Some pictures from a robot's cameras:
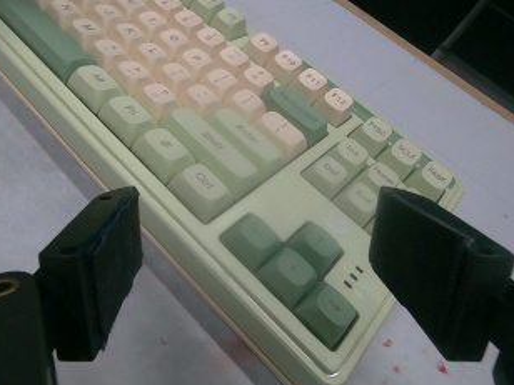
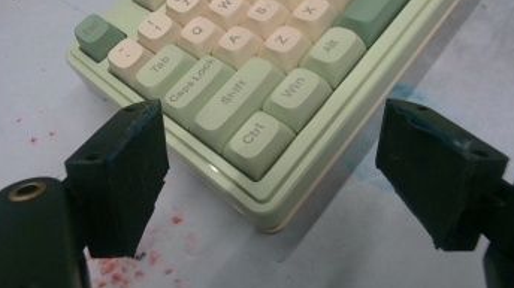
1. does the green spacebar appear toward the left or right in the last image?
right
